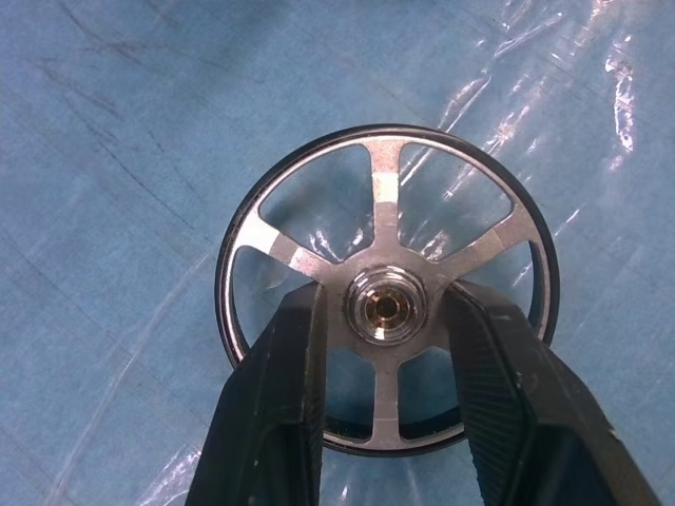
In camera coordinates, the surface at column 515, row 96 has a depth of 0.13 m.
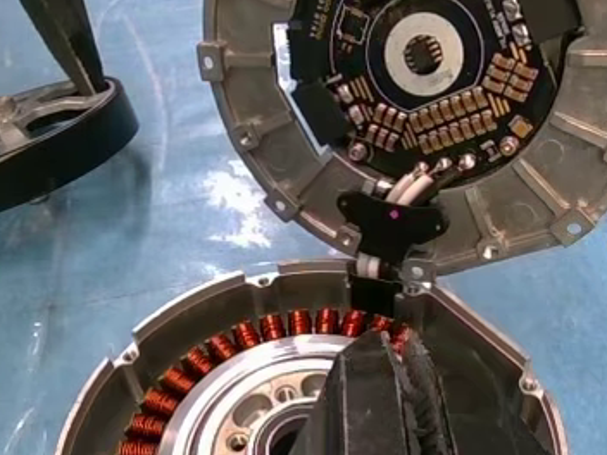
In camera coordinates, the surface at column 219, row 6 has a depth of 0.14 m.
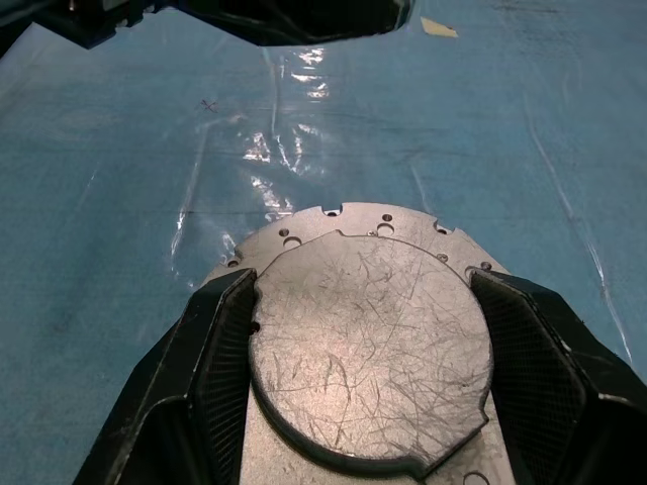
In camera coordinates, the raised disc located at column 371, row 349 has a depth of 0.08 m.
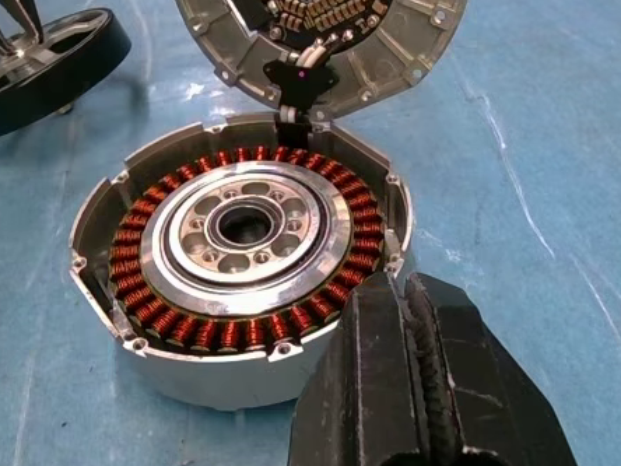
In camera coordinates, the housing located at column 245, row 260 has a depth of 0.15 m.
